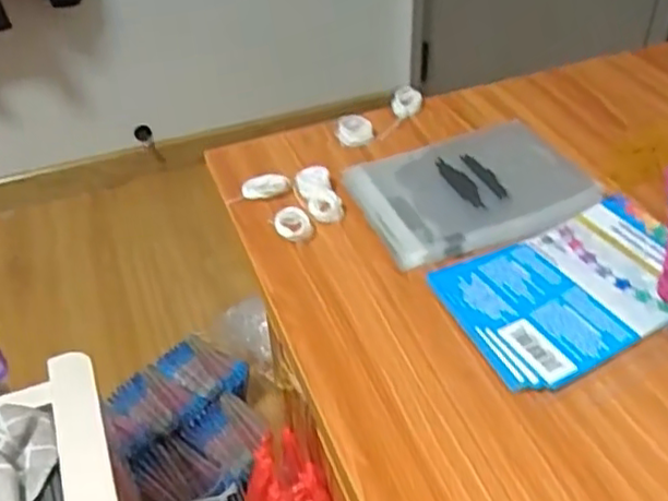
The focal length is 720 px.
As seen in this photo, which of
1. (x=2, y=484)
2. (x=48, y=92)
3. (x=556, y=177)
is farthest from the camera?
(x=48, y=92)

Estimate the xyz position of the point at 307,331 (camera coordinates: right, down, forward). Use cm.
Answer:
(-1.9, 5.7, 50.7)

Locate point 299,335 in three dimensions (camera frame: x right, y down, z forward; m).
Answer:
(-0.024, 0.060, 0.510)

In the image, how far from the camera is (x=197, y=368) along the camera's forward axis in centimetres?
136.1

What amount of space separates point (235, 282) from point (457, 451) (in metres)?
1.504

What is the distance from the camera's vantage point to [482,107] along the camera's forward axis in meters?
0.726

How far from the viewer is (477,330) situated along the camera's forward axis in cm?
48.4

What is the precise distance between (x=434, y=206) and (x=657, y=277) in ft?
0.613

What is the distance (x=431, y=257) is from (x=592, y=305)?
0.401 feet

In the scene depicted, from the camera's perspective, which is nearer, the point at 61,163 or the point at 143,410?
the point at 143,410

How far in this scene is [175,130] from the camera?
6.433ft

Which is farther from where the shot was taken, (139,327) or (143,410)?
(139,327)

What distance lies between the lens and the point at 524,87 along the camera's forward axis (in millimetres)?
721

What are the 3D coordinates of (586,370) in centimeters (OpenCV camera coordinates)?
(16.3, 7.8, 46.0)

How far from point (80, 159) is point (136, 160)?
162 millimetres

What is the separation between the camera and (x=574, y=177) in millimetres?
597

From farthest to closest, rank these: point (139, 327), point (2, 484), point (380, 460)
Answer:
point (139, 327), point (2, 484), point (380, 460)

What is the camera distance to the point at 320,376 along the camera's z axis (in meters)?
0.475

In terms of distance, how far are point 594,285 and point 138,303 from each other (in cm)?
154.8

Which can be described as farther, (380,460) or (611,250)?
(611,250)

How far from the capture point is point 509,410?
44.3cm

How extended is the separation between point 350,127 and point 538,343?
30.1 centimetres

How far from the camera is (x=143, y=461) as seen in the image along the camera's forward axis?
1194 millimetres
